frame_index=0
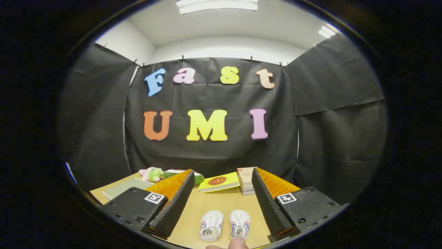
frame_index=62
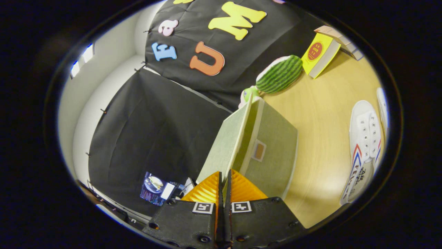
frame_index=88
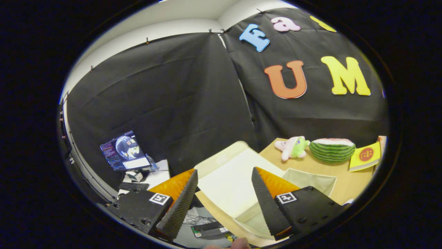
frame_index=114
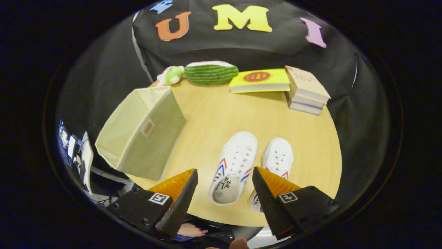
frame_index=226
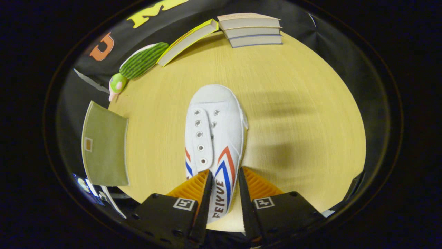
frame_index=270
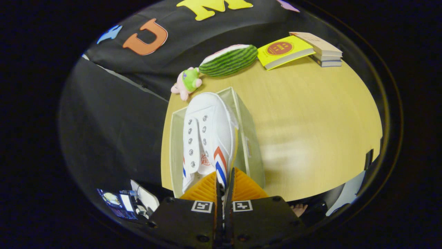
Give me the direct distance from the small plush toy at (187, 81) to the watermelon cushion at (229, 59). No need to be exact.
The distance is about 23 cm.
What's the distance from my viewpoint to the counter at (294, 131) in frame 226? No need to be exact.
I'd estimate 14 cm.
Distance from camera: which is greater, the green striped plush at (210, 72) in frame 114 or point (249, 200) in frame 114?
That would be the green striped plush at (210, 72) in frame 114.
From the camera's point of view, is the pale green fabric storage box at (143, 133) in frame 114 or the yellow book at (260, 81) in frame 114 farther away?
the yellow book
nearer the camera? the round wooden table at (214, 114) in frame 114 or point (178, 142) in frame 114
Closer: point (178, 142) in frame 114
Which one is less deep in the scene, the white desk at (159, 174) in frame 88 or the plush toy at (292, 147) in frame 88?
It looks like the plush toy is nearer.
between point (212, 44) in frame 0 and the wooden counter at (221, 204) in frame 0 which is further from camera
Looks like point (212, 44) in frame 0.
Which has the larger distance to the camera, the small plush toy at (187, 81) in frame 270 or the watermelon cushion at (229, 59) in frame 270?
Farther: the small plush toy
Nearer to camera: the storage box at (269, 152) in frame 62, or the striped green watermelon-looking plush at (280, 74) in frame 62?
It's the storage box.
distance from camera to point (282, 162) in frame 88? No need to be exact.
56 cm, roughly.
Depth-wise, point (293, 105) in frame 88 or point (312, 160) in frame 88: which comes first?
Looks like point (312, 160) in frame 88.
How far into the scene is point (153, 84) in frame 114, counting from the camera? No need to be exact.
67 cm from the camera.
